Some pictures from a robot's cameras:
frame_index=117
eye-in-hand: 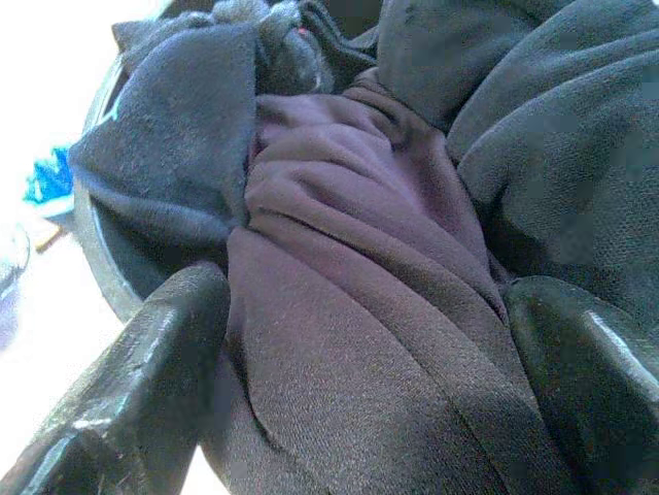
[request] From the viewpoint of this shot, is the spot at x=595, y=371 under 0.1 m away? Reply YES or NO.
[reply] YES
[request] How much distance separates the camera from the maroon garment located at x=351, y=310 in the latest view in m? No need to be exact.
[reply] Around 0.09 m
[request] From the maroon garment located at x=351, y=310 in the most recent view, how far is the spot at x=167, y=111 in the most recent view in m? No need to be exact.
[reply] Around 0.15 m
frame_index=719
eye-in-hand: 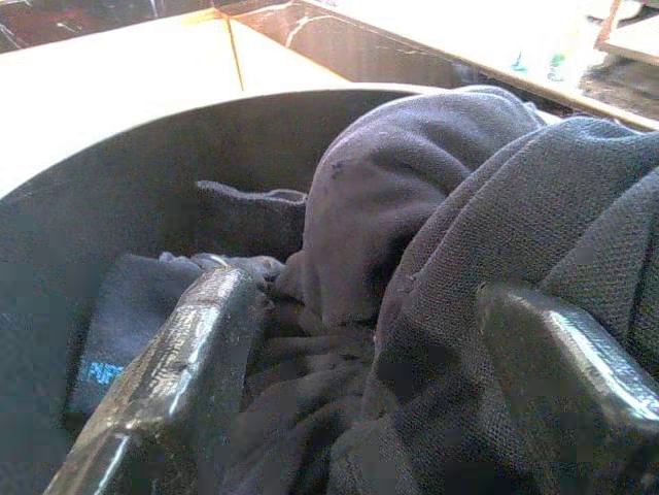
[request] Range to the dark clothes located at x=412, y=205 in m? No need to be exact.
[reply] Around 0.15 m
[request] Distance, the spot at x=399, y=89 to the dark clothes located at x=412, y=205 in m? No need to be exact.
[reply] Around 0.10 m
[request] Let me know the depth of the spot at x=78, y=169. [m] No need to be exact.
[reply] Around 0.21 m
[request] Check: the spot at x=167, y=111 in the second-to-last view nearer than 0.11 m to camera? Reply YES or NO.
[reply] NO
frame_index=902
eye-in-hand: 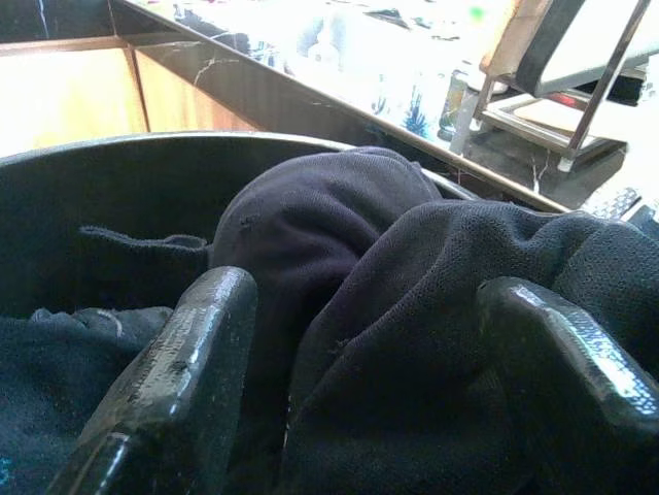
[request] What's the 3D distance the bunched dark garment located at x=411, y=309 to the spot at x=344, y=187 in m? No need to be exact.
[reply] Around 0.07 m
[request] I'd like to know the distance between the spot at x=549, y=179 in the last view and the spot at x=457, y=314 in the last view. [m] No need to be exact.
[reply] Around 0.35 m
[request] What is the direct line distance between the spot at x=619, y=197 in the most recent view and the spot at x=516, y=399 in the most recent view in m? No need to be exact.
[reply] Around 0.27 m
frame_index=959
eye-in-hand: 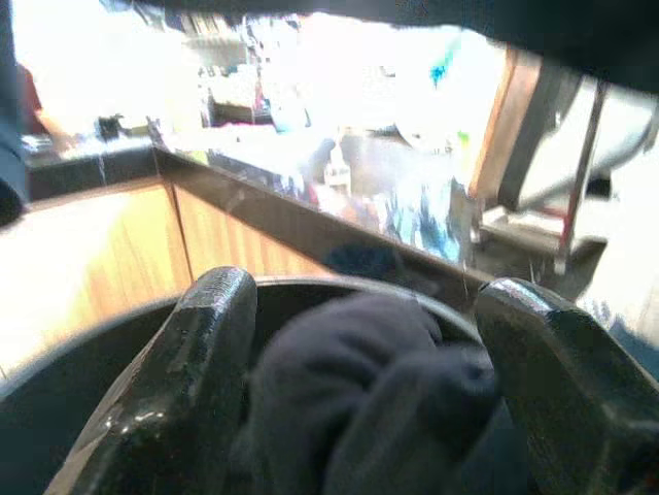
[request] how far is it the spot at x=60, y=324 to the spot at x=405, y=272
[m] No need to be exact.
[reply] Around 0.85 m
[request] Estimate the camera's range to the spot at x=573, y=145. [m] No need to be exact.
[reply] Around 0.41 m
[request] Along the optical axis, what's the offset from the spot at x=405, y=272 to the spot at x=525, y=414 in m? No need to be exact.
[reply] Around -0.49 m
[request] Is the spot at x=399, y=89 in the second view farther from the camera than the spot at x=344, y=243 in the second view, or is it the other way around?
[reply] The spot at x=399, y=89 in the second view
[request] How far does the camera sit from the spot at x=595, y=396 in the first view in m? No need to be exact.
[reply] Around 0.07 m
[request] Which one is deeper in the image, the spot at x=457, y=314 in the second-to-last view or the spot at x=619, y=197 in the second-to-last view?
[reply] The spot at x=619, y=197 in the second-to-last view
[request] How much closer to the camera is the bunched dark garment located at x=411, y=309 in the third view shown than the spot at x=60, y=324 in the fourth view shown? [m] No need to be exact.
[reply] 0.86 m
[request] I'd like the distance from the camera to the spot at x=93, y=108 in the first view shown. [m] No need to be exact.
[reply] Around 0.21 m
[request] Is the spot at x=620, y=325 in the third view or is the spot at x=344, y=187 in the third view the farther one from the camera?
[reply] The spot at x=344, y=187 in the third view
